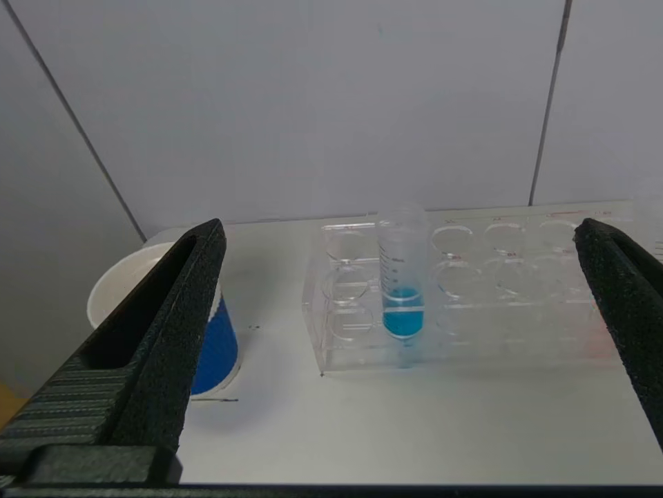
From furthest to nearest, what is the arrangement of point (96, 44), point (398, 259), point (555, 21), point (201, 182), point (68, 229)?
point (68, 229) > point (201, 182) > point (96, 44) > point (555, 21) > point (398, 259)

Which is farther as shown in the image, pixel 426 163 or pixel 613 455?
pixel 426 163

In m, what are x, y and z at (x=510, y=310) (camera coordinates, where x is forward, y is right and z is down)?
(0.324, 0.134, 0.046)

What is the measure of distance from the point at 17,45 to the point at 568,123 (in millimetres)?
463

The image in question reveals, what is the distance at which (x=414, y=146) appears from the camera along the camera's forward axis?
405 millimetres

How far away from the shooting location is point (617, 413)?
281 millimetres

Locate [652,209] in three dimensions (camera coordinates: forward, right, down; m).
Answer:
(0.422, 0.323, -0.039)

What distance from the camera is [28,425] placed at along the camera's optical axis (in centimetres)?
6.7

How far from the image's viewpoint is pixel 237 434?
0.317 m

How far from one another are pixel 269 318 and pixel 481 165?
0.240 meters

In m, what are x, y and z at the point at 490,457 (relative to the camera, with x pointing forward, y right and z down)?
(0.276, 0.101, 0.132)

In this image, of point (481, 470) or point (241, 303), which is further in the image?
point (241, 303)

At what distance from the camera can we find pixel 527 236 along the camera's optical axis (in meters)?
0.368

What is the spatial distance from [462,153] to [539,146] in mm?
70

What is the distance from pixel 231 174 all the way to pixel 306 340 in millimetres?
184

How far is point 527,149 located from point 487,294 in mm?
155

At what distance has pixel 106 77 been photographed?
0.385 m

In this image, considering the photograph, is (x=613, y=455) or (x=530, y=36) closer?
(x=613, y=455)

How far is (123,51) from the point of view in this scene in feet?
1.205

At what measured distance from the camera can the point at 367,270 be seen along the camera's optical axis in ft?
1.155

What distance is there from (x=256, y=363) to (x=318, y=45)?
255 millimetres

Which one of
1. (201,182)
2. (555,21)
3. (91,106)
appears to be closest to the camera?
(555,21)

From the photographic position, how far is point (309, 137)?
40.9 centimetres
